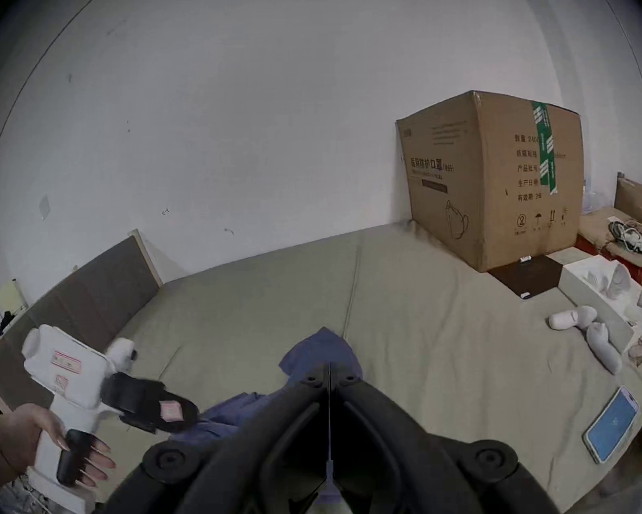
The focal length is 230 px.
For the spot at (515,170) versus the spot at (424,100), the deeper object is the spot at (424,100).
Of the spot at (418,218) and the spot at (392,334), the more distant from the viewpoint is the spot at (418,218).
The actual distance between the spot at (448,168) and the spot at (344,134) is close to 52.5 centimeters.
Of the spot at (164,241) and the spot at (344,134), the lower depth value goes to the spot at (344,134).
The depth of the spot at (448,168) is 62.3 centimeters.
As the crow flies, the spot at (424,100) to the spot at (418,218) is 59.3 centimeters.
